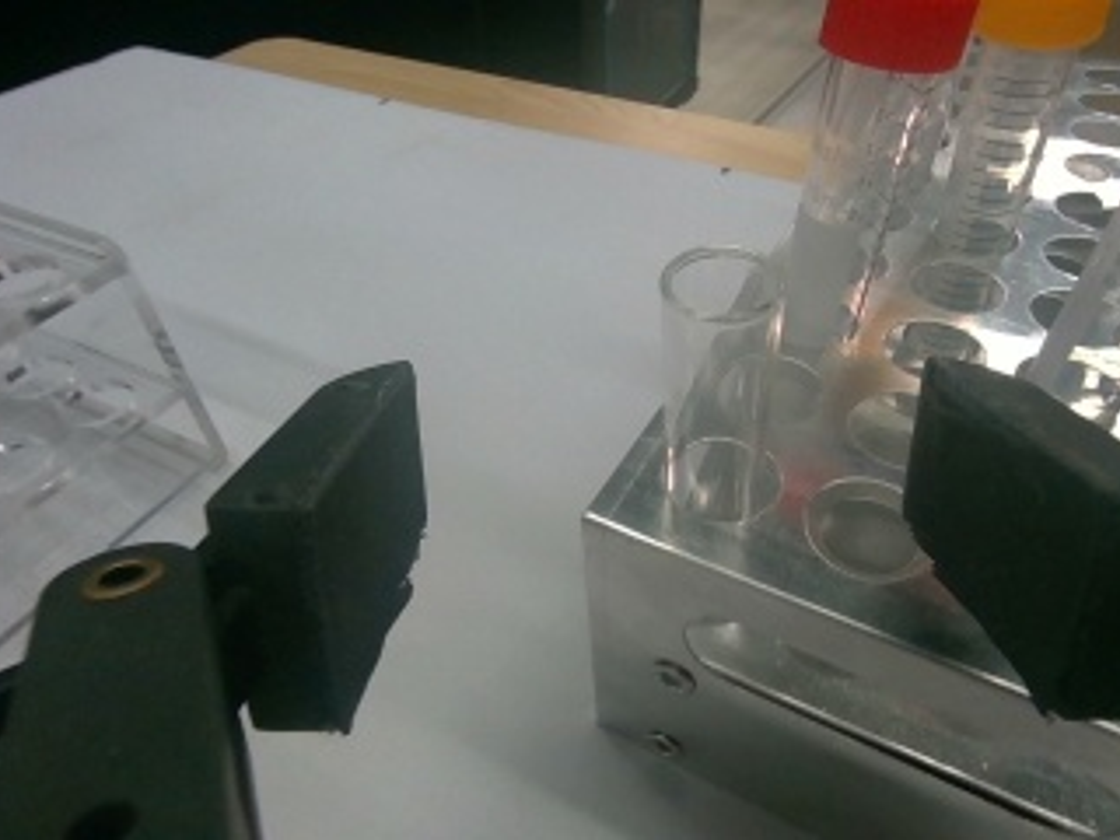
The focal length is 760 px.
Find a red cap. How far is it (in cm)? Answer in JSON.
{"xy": [904, 36], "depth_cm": 10.6}
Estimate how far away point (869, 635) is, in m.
0.10
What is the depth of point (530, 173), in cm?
35.3
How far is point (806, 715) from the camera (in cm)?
12.5
